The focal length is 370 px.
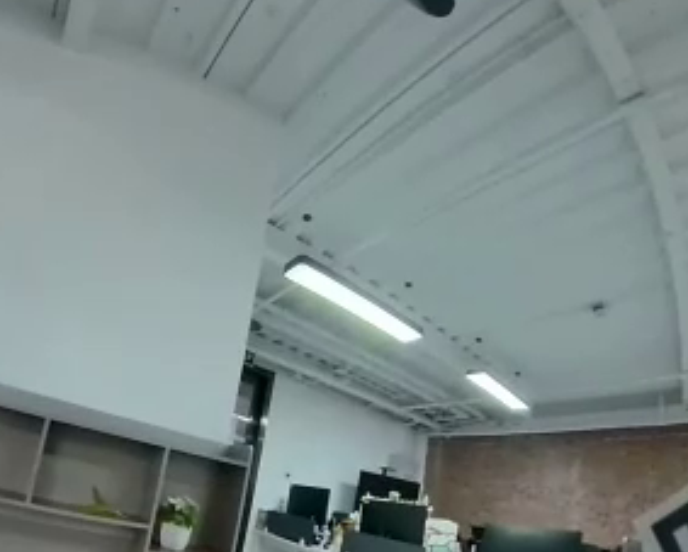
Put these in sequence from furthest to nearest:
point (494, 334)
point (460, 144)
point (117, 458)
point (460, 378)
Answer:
point (460, 378)
point (494, 334)
point (460, 144)
point (117, 458)

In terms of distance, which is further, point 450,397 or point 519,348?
point 450,397

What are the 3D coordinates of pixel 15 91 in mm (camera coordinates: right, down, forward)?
(-1019, -757, 958)

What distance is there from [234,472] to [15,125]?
4.384ft

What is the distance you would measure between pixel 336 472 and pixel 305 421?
2.810 feet

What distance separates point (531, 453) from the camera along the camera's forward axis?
184.28 inches

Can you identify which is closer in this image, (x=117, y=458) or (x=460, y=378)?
(x=117, y=458)

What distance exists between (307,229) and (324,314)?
1132mm

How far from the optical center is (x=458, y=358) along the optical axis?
3804 mm

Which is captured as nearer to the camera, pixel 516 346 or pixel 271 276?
pixel 271 276

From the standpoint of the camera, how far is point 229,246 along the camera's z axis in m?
1.311

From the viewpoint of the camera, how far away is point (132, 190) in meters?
1.115

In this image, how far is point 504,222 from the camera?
240.4cm

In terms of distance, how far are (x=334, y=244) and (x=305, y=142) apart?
84.6 cm

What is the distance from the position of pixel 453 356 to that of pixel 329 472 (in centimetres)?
220.0

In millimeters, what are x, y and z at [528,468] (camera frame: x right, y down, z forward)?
(2630, 2295, 4590)

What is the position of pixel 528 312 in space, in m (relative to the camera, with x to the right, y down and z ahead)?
(1.526, 0.227, 3.170)

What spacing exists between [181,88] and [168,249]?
82.1 centimetres

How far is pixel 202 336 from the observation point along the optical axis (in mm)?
1085

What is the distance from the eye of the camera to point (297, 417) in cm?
439.0

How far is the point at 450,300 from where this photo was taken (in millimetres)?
3183

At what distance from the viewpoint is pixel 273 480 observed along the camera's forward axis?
3.793m

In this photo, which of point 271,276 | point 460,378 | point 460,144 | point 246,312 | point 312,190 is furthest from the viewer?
point 460,378
